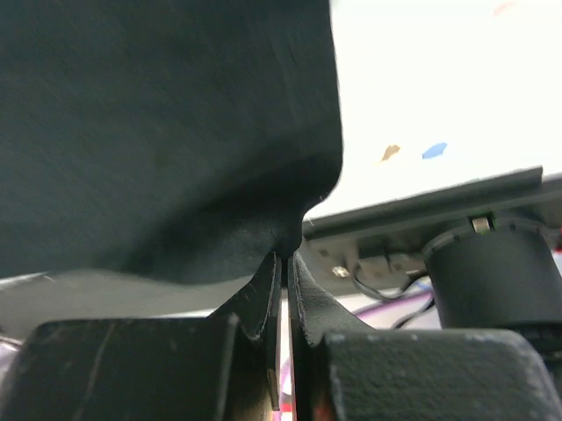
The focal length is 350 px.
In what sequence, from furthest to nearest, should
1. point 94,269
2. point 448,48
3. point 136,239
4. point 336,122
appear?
1. point 94,269
2. point 136,239
3. point 336,122
4. point 448,48

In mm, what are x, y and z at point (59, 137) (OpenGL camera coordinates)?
(-107, 37, -159)

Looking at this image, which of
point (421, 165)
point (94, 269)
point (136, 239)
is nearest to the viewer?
point (421, 165)

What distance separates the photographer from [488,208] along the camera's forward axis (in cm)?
18.4

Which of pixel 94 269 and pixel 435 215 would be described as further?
pixel 94 269

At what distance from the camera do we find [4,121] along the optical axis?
150mm

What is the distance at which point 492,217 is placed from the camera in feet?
0.601

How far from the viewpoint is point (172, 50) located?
12.4 centimetres

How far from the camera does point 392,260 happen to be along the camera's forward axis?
0.777 feet

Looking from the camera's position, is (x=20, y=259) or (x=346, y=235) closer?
(x=346, y=235)

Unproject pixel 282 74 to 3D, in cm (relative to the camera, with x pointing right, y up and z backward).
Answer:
(-0.2, 5.4, -13.1)

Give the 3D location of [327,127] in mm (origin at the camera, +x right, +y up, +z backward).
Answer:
(17, 38, -150)

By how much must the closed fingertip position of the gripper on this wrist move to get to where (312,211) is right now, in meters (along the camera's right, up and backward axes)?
(0.016, 0.020, -0.056)

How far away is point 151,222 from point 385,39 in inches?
6.40

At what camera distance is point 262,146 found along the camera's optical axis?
6.25 inches

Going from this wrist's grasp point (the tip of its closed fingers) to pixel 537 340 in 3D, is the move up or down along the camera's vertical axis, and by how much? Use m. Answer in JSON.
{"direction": "down", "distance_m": 0.038}

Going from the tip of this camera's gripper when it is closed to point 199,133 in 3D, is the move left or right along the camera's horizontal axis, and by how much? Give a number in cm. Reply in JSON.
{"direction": "left", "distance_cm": 3.8}

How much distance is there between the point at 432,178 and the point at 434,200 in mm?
20

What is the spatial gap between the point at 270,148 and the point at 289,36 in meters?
0.053

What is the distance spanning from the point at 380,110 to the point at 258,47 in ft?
0.179

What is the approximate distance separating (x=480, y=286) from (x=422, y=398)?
0.164 m

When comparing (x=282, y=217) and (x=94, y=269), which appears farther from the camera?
(x=94, y=269)

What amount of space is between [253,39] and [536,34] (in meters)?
0.095

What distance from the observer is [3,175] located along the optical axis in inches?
6.96

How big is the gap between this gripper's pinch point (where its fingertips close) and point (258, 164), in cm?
4.8

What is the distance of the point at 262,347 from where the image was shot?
4.4 cm

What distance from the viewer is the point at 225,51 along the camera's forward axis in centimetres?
12.4
